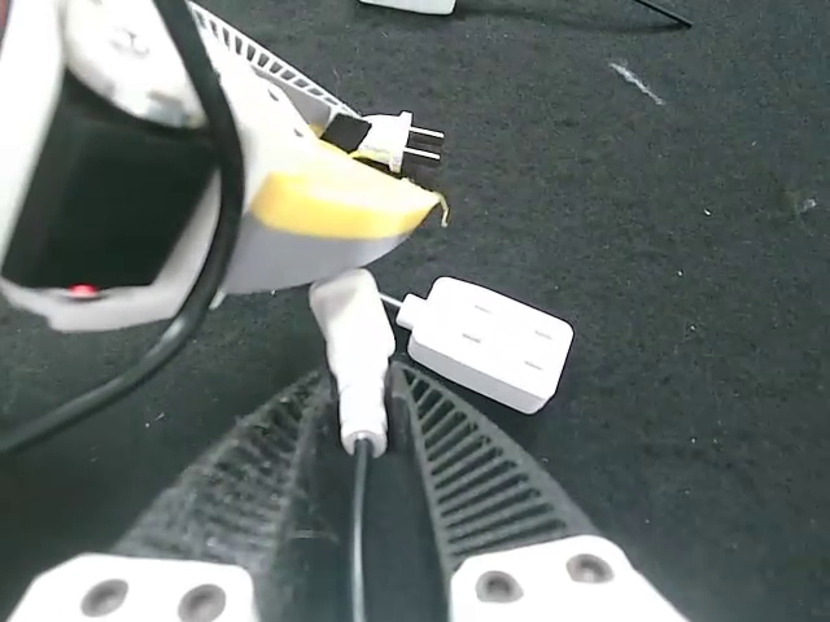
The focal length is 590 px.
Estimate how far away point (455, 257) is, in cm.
23.0
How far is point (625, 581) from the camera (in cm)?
7.4
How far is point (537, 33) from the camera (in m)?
0.306
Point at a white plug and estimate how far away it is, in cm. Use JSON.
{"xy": [353, 325], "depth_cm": 13.3}
